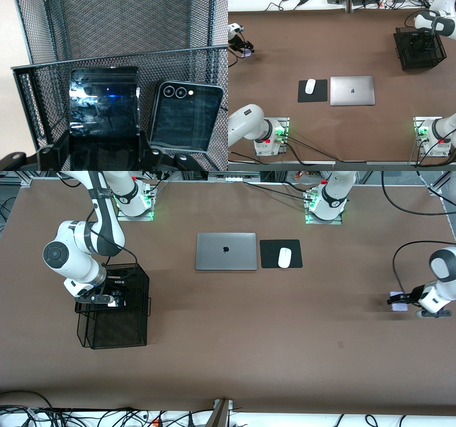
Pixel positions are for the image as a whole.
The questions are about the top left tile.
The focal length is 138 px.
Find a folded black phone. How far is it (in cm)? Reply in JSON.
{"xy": [185, 121], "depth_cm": 15.3}
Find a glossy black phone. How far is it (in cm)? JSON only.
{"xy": [104, 106], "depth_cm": 13.4}
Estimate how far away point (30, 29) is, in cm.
15.2
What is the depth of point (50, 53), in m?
0.199
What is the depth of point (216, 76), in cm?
20.2
